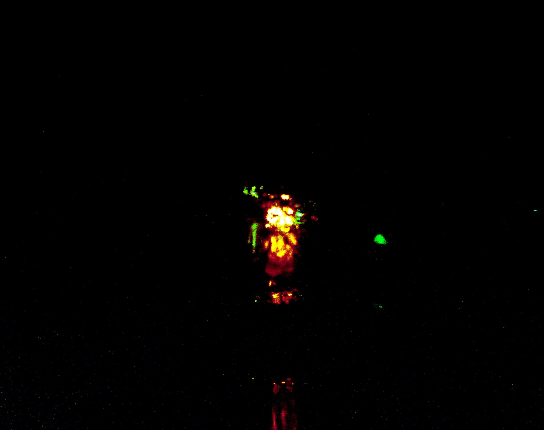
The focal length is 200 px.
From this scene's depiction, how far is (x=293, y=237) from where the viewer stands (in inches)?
533

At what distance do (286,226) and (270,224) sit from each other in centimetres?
134

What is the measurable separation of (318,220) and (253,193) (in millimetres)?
24692

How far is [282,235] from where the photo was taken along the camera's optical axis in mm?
17679

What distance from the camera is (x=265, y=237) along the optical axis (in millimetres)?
12984

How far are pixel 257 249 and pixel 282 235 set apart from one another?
8.88m

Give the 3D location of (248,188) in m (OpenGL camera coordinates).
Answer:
(-6.06, 5.61, -44.86)

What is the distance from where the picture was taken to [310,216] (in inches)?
1821

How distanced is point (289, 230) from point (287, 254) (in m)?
10.2

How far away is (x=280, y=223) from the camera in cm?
1764

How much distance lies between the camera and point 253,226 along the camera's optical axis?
49.4 m

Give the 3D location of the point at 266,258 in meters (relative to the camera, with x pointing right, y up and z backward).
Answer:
(-0.32, -1.55, -7.09)

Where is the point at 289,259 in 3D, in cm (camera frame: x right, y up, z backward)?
(45, -153, -691)

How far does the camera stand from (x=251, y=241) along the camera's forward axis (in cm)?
1089

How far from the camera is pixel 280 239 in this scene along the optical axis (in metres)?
17.6

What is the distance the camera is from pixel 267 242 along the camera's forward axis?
1093 centimetres
